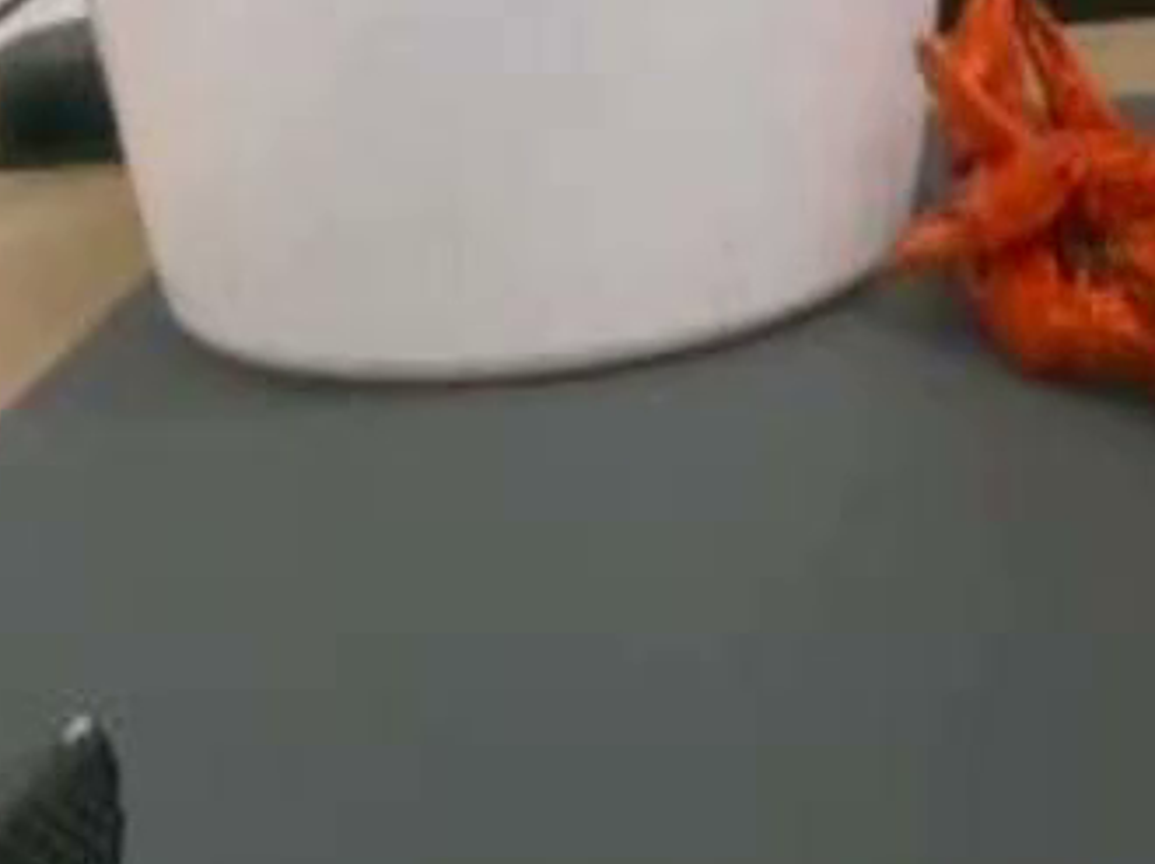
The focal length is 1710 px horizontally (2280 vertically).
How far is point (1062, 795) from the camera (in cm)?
21.1
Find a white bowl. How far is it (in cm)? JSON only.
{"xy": [516, 71], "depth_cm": 32.5}
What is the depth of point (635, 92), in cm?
33.2
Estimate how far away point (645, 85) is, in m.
0.332
